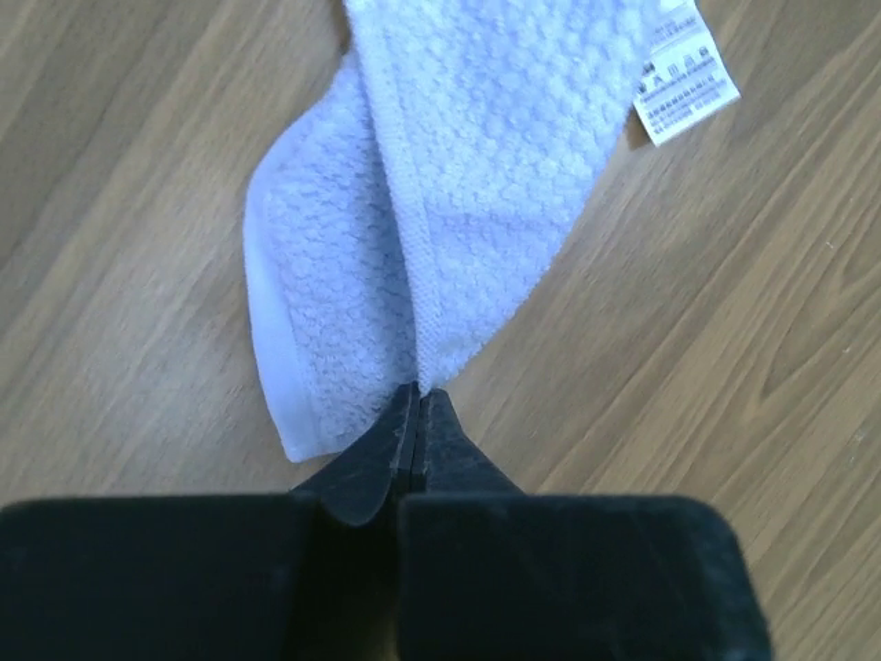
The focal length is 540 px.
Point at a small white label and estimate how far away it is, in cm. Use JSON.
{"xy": [686, 83], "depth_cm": 14.8}
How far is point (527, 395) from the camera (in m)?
0.161
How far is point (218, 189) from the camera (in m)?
0.130
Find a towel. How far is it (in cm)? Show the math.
Location: (415, 205)
Endpoints: (287, 130), (545, 269)
Span in the image = √((545 - 287)² + (269 - 130)²) = 293 px
Physical span ≈ 7.0 cm
Depth = focal length × physical span / span in the image = 540 × 7.0 / 293 = 12.9 cm
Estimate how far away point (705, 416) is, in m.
0.177
